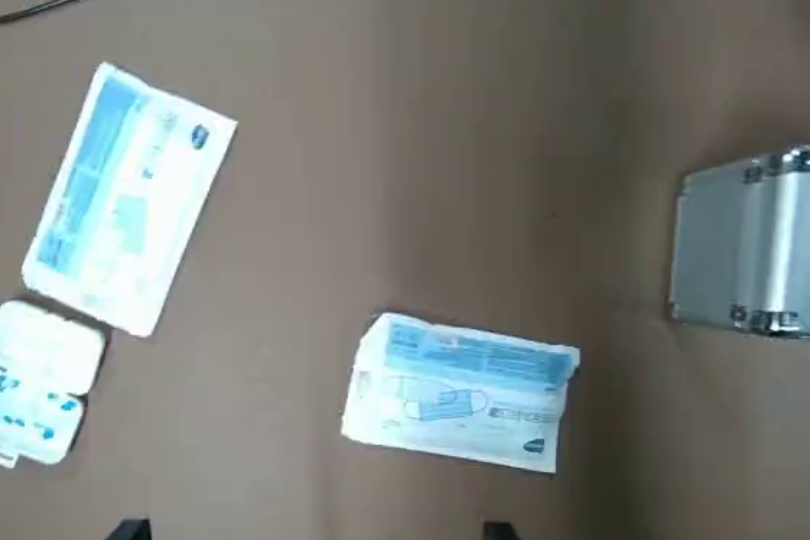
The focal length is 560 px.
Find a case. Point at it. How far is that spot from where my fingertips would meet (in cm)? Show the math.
Where the fingertips would meet: at (320, 530), depth ~ 15.6 cm
Case: at (741, 264), depth ~ 50.3 cm
Forward = object depth - fingertip depth = 50.3 - 15.6 = 34.7 cm
Right of the fingertips ~ 36.2 cm
Down from the fingertips ~ -12.7 cm
Distance = sqrt(forward**2 + right**2 + down**2) = sqrt(34.7**2 + 36.2**2 + (-12.7)**2) = 51.7 cm
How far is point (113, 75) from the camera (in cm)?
56.6
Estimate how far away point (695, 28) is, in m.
0.582
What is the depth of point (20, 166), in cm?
57.9
